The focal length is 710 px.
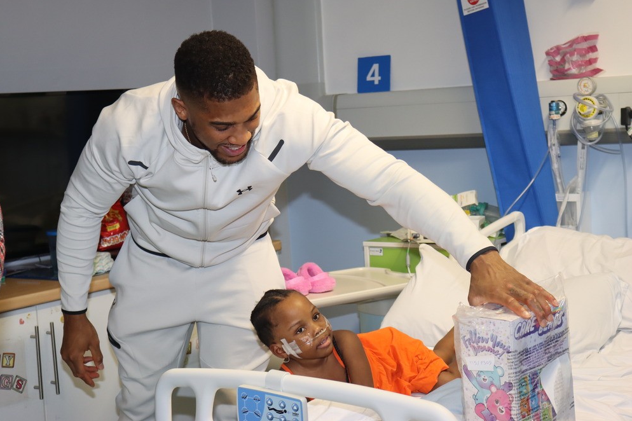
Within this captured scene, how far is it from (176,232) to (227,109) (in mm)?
546

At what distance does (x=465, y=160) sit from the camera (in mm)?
3418

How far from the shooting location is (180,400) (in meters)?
2.97

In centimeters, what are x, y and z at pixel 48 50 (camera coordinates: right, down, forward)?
(-122, -73, 324)

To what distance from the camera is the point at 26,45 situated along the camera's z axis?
3158mm

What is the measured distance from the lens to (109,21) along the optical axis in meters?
3.46

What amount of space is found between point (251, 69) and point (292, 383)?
0.73 m

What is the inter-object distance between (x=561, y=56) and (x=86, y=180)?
2013mm

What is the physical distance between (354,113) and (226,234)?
166 cm

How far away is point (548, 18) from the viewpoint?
121 inches

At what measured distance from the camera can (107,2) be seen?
136 inches

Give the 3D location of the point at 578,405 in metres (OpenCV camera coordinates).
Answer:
(0.71, 0.53, 1.93)

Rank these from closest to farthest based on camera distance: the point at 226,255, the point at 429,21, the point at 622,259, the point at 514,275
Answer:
the point at 514,275, the point at 226,255, the point at 622,259, the point at 429,21

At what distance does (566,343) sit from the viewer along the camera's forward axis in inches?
59.8

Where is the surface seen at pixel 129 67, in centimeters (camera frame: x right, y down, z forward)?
(-93, -71, 356)

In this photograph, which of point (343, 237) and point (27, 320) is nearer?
point (27, 320)

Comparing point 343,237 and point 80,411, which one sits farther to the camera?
point 343,237

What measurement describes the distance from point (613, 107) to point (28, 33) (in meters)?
2.51

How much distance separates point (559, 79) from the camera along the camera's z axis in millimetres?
2983

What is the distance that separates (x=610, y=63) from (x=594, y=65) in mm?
64

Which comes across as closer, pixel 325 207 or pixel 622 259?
pixel 622 259

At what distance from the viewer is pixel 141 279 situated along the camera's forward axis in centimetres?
212

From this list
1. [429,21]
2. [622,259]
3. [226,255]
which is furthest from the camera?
[429,21]
